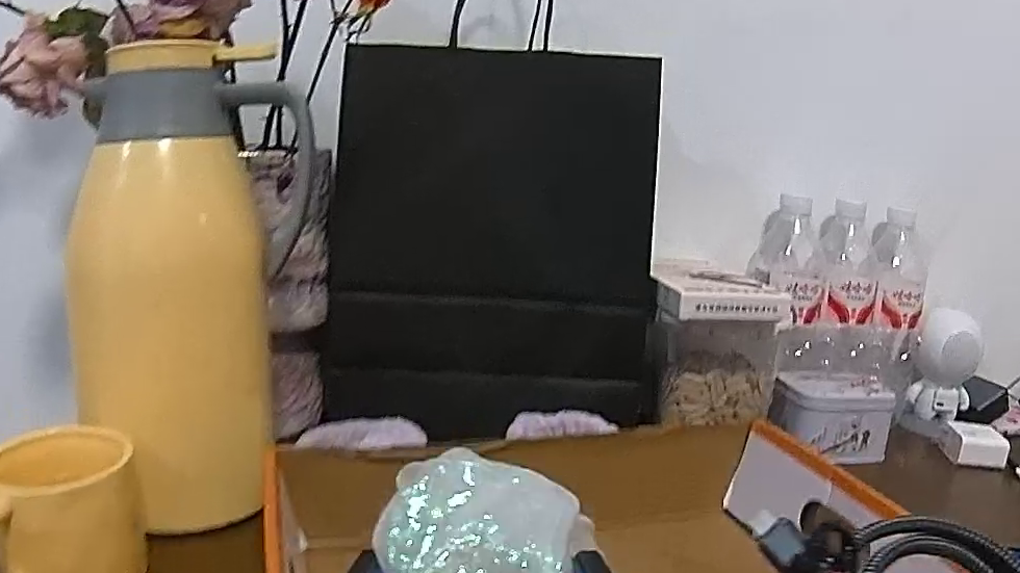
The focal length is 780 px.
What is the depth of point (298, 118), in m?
0.452
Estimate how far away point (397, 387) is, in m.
0.628
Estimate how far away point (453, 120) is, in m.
0.577
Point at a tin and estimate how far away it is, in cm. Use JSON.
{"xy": [834, 418], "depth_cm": 62.2}
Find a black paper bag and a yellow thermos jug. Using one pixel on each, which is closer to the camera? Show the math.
Black paper bag: pixel (495, 231), depth ≈ 59.8 cm
Yellow thermos jug: pixel (168, 304), depth ≈ 43.5 cm
Comparison: 43.5 < 59.8
Closer to the camera: yellow thermos jug
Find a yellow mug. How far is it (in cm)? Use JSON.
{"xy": [53, 522], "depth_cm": 36.2}
